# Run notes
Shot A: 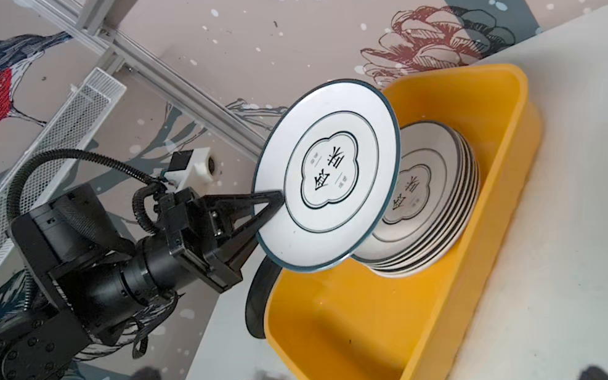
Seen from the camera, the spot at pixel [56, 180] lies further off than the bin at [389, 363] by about eleven inches.
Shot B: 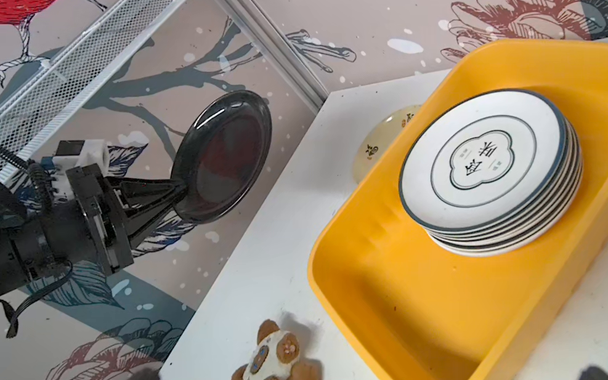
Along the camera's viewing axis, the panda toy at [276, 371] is nineteen inches out.
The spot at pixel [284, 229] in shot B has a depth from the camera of twenty-seven inches.
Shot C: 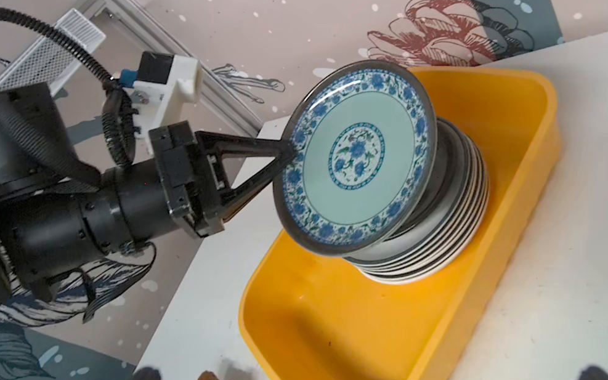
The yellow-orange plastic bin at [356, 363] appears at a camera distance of seventeen inches.
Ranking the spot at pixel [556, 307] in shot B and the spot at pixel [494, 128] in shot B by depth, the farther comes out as the spot at pixel [494, 128] in shot B.
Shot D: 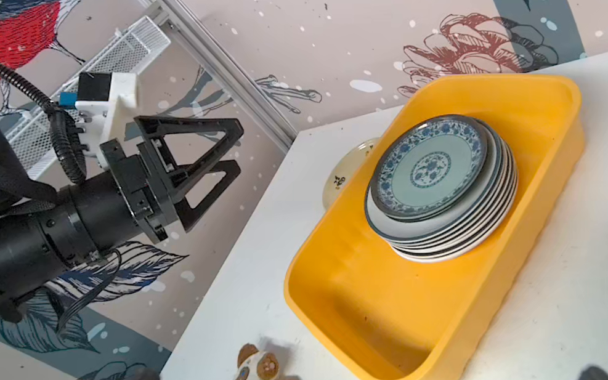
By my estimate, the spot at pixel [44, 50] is twenty-eight inches from the camera.
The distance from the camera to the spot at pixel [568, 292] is fourteen inches.
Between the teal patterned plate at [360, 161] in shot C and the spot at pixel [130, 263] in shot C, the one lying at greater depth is the spot at pixel [130, 263] in shot C.
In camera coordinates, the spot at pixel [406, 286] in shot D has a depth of nineteen inches.
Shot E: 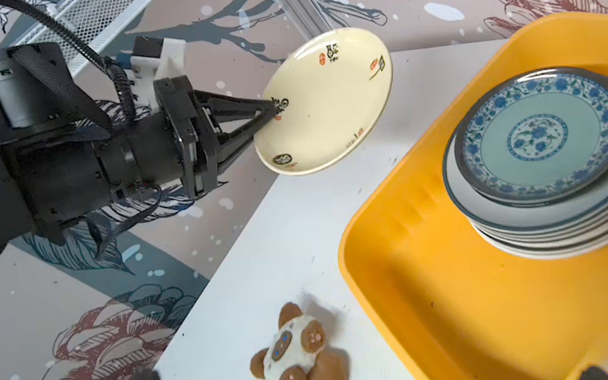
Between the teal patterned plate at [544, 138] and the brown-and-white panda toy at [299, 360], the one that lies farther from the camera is the brown-and-white panda toy.
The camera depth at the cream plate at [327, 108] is sixteen inches.
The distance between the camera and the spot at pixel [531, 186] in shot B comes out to fourteen inches.
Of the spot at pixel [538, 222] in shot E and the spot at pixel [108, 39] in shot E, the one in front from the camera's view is the spot at pixel [538, 222] in shot E.
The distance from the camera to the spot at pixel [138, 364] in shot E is twenty-eight inches.
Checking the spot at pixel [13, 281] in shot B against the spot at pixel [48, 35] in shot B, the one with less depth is the spot at pixel [13, 281] in shot B.
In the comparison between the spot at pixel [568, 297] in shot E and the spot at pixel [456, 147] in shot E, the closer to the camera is the spot at pixel [568, 297] in shot E.
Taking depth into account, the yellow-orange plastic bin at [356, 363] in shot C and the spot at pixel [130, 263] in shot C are twenty inches apart.
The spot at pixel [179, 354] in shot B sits twenty-seven inches from the camera.
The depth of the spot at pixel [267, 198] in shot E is twenty-eight inches.
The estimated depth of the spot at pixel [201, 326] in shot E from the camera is twenty-five inches.
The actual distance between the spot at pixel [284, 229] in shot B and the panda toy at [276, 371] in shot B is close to ten inches.
